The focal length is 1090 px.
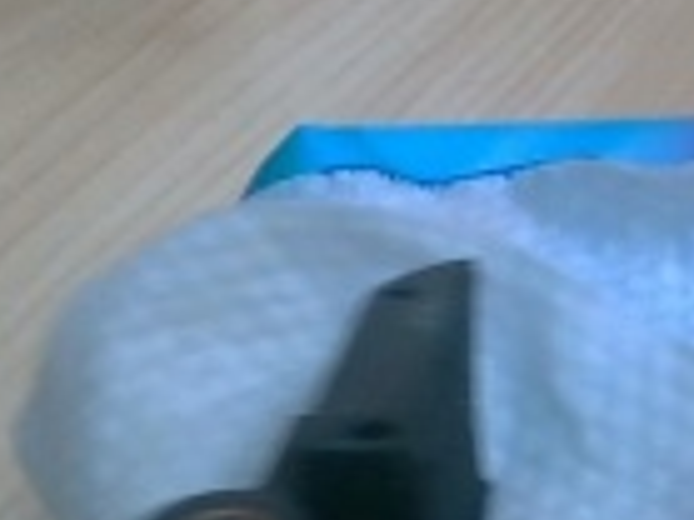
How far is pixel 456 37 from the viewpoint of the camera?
25.4cm

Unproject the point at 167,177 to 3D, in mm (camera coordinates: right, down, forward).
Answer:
(-35, -16, 231)

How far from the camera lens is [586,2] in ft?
0.86

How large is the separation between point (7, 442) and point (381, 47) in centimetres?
11.6

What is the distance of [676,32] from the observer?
0.841 feet

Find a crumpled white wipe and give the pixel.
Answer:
[636,322]

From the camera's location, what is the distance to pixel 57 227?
0.736 feet

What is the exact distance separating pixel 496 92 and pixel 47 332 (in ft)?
0.35

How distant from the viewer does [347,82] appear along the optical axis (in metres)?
0.25

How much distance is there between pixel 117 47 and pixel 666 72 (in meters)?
0.12

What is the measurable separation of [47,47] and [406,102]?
77 mm

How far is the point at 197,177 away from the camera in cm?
23.1

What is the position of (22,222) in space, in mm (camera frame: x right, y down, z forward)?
(-61, -7, 225)

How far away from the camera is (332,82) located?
246mm

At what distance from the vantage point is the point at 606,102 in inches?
9.59
